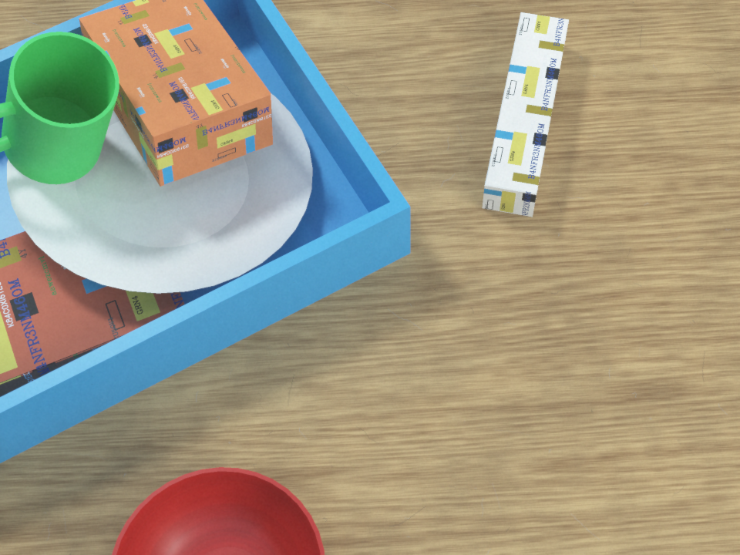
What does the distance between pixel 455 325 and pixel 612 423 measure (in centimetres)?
14.2

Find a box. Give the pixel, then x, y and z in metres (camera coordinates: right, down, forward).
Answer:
(525, 115), at (0.128, -0.134, 1.007)

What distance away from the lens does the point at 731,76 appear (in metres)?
1.064

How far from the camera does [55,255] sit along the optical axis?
93.1cm

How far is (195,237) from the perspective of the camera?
3.191 ft

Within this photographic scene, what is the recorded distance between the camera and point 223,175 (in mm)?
1010

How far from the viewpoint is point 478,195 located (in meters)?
1.017

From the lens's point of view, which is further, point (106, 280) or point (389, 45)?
point (389, 45)

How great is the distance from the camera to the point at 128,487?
2.985ft

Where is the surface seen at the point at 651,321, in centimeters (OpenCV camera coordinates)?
(22.2, 3.4, 96.0)

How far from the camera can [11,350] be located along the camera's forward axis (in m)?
0.934

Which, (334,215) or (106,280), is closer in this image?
(106,280)

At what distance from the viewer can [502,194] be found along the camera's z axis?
98.4cm

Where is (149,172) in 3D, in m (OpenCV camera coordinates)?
(-0.182, -0.087, 1.003)

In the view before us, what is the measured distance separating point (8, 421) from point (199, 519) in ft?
0.504

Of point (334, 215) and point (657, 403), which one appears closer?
point (657, 403)

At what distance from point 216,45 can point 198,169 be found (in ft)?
0.333

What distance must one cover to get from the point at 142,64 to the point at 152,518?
0.354 m
